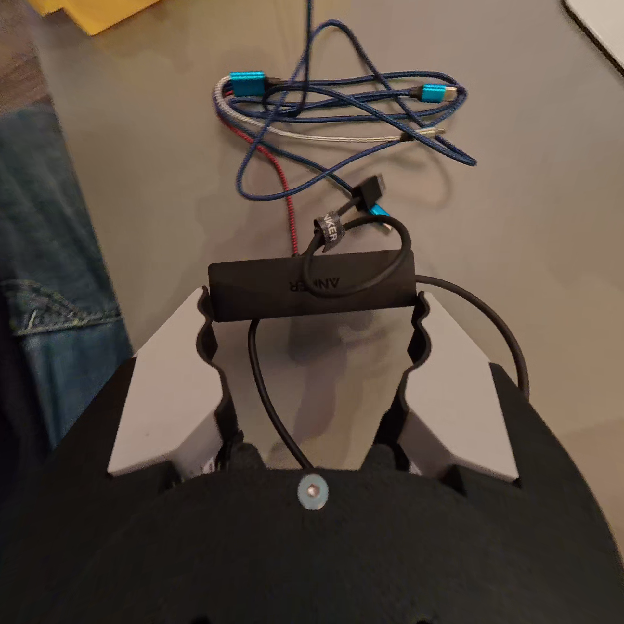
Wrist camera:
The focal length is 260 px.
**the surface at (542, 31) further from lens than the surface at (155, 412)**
yes

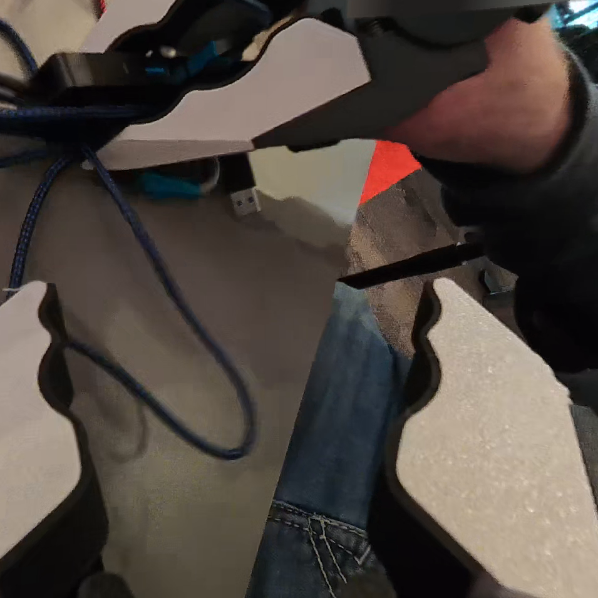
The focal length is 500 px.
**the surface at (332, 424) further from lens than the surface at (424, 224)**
no

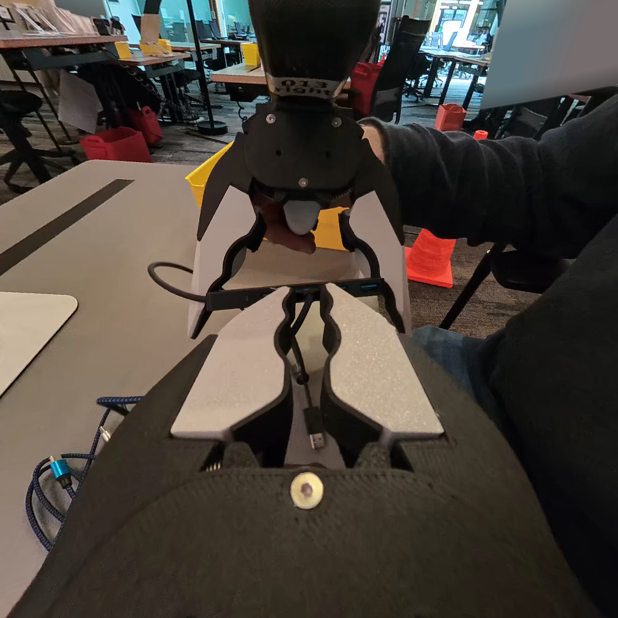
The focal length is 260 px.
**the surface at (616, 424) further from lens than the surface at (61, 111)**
no

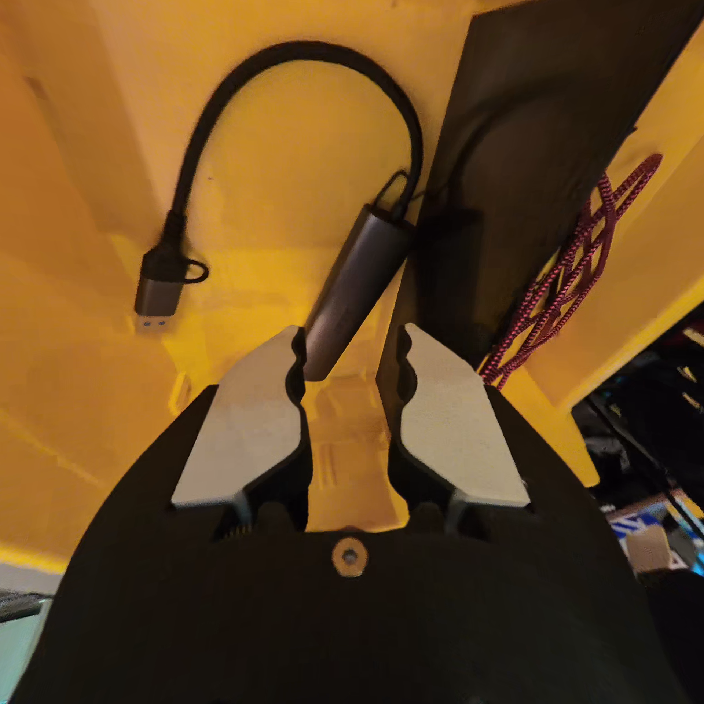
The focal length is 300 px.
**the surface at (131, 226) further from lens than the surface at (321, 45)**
yes

